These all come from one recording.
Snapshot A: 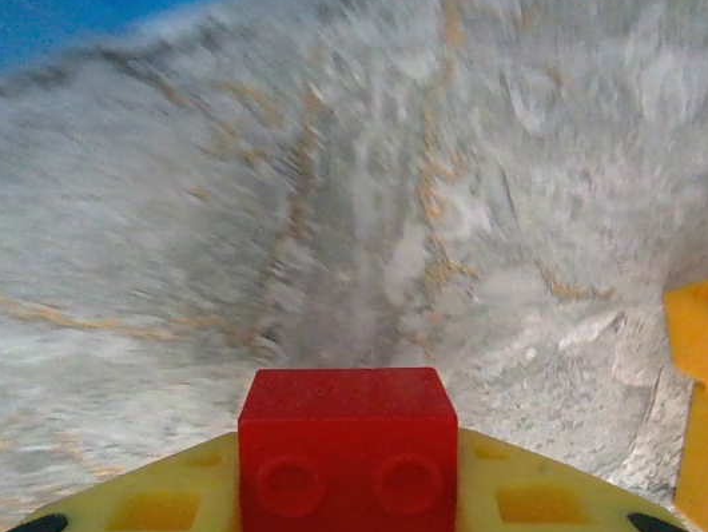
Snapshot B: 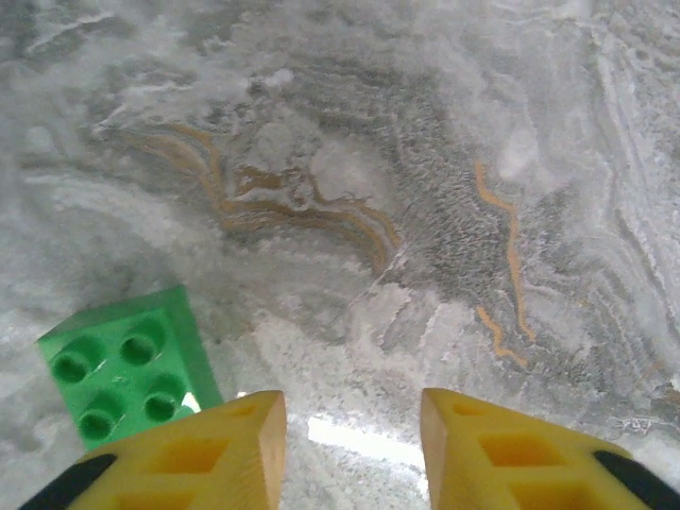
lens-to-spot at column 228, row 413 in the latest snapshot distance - 8 centimeters
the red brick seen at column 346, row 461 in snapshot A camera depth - 8 centimeters
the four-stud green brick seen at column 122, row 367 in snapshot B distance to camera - 10 centimeters
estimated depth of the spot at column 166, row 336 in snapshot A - 11 centimeters
